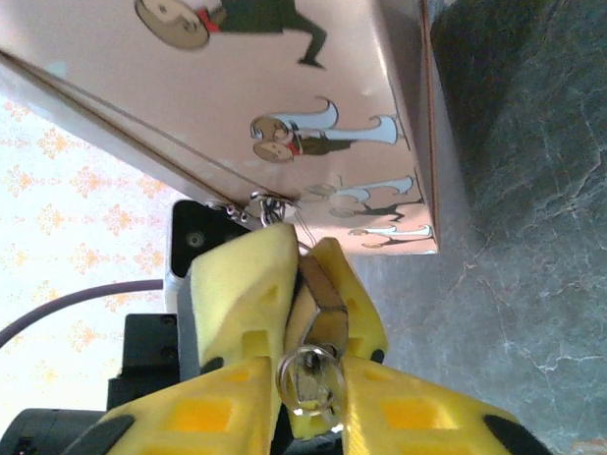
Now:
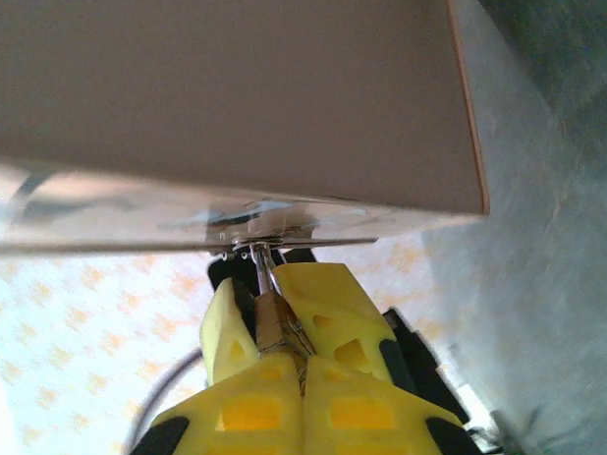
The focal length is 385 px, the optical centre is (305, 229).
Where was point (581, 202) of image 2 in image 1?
[482, 275]
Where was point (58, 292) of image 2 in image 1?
out of view
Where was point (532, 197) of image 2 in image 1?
[446, 262]
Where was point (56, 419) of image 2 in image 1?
out of view
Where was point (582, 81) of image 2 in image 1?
[508, 180]
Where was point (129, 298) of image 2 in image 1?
[18, 254]
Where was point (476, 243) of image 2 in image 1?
[387, 294]
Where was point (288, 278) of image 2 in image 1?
moved
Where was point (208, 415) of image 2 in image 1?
on the gripper
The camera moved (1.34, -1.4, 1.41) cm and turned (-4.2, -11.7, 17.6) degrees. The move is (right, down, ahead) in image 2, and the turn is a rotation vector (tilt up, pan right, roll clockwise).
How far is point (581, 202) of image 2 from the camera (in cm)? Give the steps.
In image 1: (482, 275)
Lens distortion: small
With the camera's turn undone = (482, 275) rotated by (4.2, 11.7, -17.6) degrees = (590, 175)
Parallax in y = 175 - 202 = -27 px
Pixels from centre = 175 - 229 = -54 px
Depth = (focal length × move down - pixels from centre × move ahead) / parallax = (385 × (-1.4) - (-54) × 1.41) / (-27) = (-539 - (-76.14)) / (-27) = -462.86 / (-27) = 17.1 cm
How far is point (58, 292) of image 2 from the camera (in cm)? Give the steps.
In image 1: out of view, so can't triangulate
Depth by eye ≈ 80.4 cm
